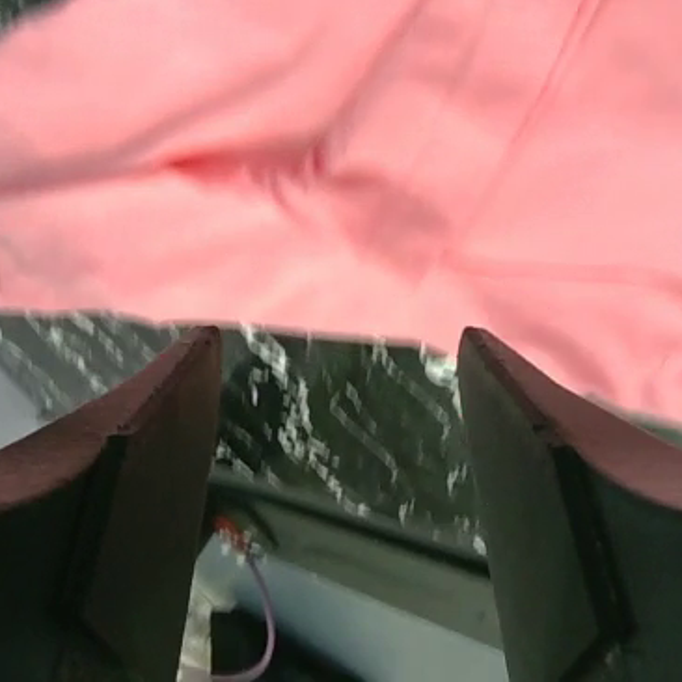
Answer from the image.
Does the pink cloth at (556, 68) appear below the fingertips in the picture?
no
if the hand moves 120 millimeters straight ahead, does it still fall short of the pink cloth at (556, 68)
no
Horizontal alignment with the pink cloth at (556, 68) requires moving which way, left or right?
right
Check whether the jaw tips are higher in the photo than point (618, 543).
yes
